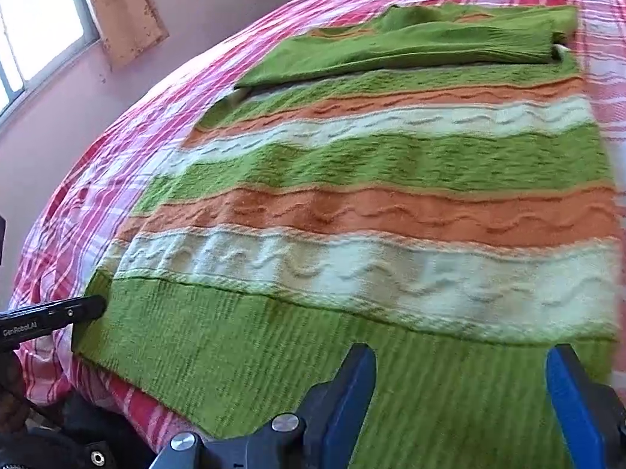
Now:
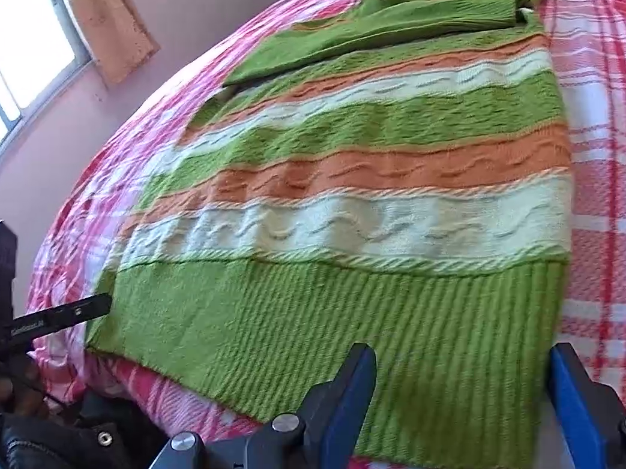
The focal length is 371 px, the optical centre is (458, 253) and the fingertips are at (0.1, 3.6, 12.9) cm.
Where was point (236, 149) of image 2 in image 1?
[253, 166]
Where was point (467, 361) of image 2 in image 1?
[518, 432]
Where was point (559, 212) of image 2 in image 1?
[610, 287]
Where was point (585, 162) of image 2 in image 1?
out of view
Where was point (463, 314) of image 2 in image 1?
[511, 385]
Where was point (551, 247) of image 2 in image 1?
[603, 324]
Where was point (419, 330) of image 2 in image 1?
[465, 397]
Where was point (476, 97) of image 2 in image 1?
[518, 143]
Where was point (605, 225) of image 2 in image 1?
out of view
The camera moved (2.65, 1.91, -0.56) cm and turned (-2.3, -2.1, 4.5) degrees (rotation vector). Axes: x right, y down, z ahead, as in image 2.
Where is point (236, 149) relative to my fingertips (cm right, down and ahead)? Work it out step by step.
Same point in image 1: (253, 166)
Lens distortion: too large to triangulate
Depth ~ 23.5 cm
Right of the camera ~ -16.7 cm
Down from the camera ~ -7.9 cm
Offset = (right, down, depth) - fingertips = (-16.7, -7.9, 23.5) - (0.1, 3.6, 12.9) = (-16.8, -11.5, 10.6) cm
If I closed now, would that point be between the fingertips? no
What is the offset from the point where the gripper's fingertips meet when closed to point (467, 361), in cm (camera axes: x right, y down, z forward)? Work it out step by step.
Same point in image 1: (518, 432)
Lens distortion: too large to triangulate
Depth ~ 12.6 cm
Right of the camera = (x - centre x) * depth / focal length = (467 - 458) * 12.6 / 371 = 0.3 cm
Down from the camera = (y - centre y) * depth / focal length = (361 - 253) * 12.6 / 371 = 3.7 cm
Offset = (right, down, depth) - fingertips = (0.3, 3.7, 12.6) - (0.1, 3.6, 12.9) = (0.2, 0.1, -0.3) cm
If I closed now, would that point be between the fingertips? yes
